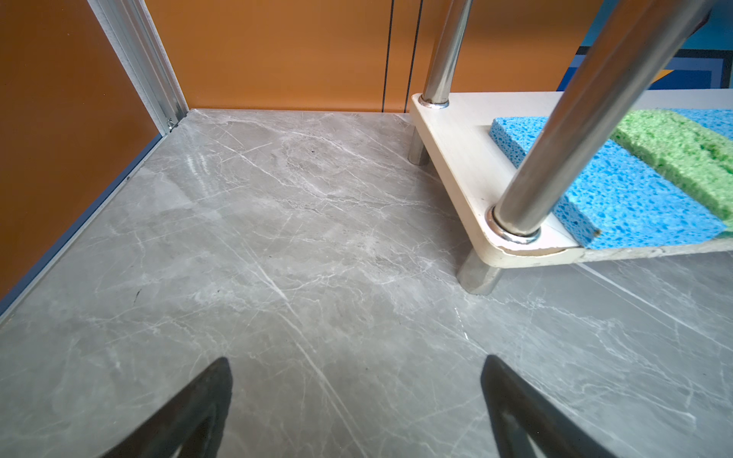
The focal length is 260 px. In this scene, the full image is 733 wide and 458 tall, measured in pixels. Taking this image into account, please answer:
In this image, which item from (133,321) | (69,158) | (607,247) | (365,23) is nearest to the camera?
(607,247)

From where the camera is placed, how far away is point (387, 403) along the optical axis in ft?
0.492

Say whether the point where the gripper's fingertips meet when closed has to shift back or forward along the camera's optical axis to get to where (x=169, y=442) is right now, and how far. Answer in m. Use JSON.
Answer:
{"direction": "back", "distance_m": 0.031}

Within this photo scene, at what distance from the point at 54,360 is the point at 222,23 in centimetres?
38.1

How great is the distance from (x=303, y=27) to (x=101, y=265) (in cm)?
34.3

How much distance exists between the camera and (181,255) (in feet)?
0.701

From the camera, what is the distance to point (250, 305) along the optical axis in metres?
0.187

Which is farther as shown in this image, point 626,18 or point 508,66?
point 508,66

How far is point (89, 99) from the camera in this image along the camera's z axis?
11.22 inches

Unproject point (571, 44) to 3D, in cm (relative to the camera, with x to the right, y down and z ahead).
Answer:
(30.6, -24.1, 36.7)

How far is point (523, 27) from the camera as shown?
13.91 inches

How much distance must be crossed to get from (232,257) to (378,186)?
155mm

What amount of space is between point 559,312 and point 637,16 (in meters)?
0.174

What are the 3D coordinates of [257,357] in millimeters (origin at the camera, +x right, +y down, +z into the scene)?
(-64, 80, 165)

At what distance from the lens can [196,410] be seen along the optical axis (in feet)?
0.239

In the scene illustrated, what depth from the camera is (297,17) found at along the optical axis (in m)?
0.342

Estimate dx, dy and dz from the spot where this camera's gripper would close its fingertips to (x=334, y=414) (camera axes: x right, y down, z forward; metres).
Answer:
(-0.012, 0.050, 0.052)

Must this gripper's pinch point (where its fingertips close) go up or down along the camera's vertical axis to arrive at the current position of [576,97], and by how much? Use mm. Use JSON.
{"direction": "up", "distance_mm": 96}

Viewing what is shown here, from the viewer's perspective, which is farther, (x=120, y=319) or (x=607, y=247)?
(x=120, y=319)

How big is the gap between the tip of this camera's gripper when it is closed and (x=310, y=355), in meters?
0.082

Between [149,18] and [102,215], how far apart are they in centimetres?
27.0

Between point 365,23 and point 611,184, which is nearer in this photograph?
point 611,184

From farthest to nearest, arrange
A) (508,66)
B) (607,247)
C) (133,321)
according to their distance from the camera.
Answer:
(508,66) → (133,321) → (607,247)

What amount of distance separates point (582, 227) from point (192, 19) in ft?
1.560

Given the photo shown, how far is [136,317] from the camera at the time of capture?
0.589ft

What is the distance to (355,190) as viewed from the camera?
272mm

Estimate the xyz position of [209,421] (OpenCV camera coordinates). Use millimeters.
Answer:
(-46, 58, 80)
